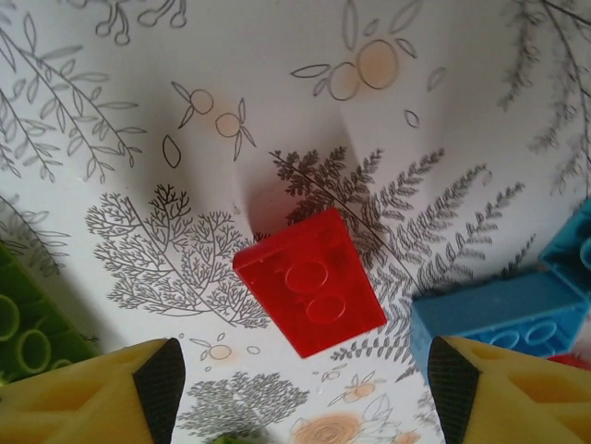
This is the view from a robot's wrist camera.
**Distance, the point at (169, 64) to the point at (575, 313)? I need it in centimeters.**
~17 centimeters

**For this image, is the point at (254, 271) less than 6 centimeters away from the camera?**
No

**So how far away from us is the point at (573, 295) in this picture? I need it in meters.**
Roughly 0.14 meters from the viewpoint.

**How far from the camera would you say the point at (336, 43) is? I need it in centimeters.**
The point at (336, 43) sits about 9 centimeters away.

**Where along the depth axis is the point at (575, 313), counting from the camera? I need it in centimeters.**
14 centimeters from the camera.

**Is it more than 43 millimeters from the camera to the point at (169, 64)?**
Yes

